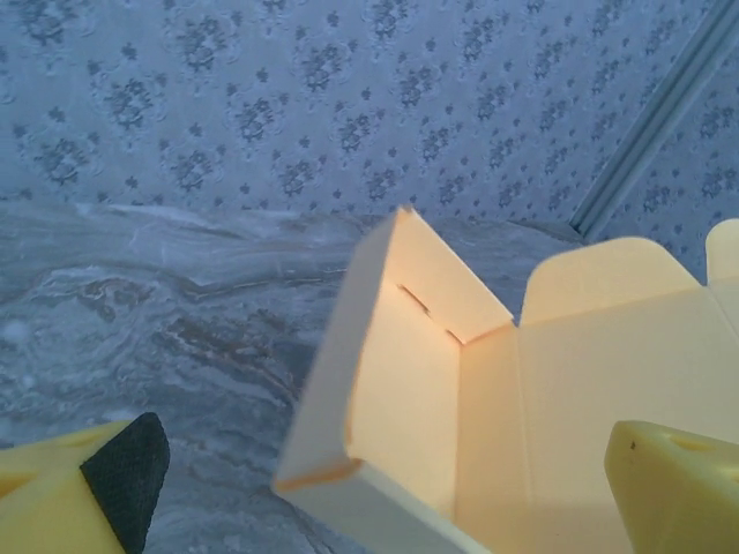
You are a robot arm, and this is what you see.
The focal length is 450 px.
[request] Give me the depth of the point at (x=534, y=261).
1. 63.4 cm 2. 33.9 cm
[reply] 1.
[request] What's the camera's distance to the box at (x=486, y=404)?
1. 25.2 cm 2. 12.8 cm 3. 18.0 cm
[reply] 1.
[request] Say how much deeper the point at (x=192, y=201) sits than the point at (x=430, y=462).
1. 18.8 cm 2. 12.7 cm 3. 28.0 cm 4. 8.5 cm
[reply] 3.
